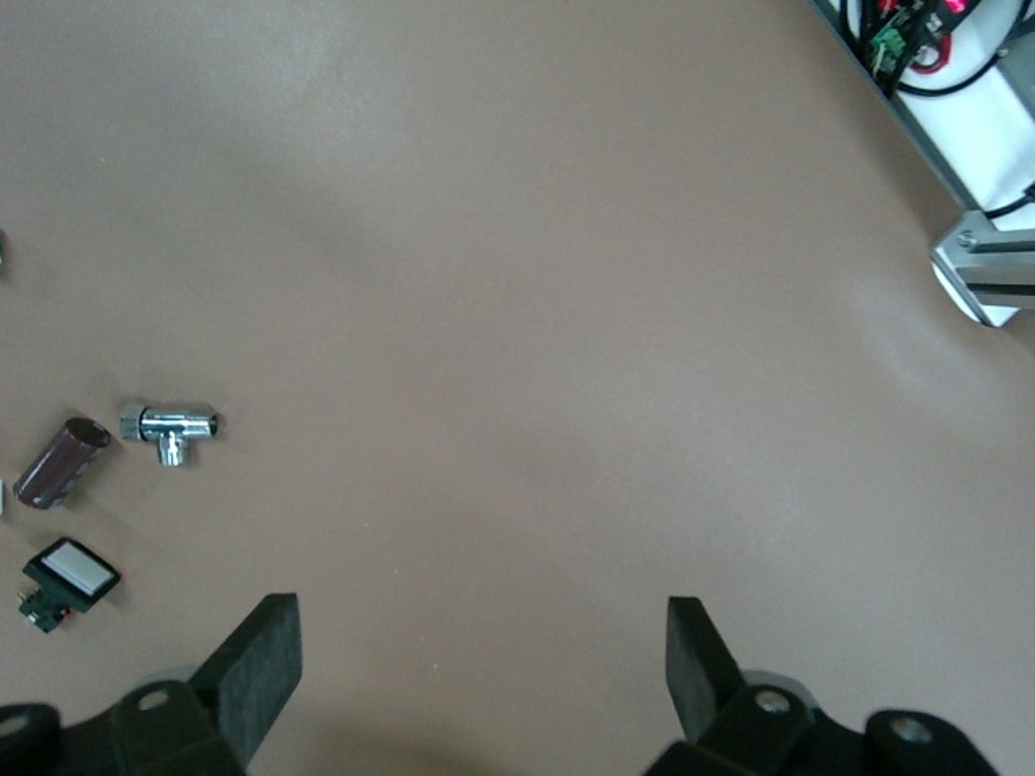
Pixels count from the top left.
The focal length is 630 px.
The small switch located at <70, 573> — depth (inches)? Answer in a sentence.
From the lens, the small switch located at <70, 573> is about 17.0 in away.
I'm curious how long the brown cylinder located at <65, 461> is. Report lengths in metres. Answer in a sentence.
The real-world length of the brown cylinder located at <65, 461> comes to approximately 0.068 m.
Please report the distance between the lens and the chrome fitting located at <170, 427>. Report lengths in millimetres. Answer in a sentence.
The chrome fitting located at <170, 427> has a depth from the camera of 422 mm.
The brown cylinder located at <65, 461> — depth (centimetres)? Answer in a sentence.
Relative to the camera, the brown cylinder located at <65, 461> sits at a depth of 41.8 cm.
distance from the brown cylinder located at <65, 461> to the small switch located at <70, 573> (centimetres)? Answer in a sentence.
The distance from the brown cylinder located at <65, 461> to the small switch located at <70, 573> is 8.0 cm.
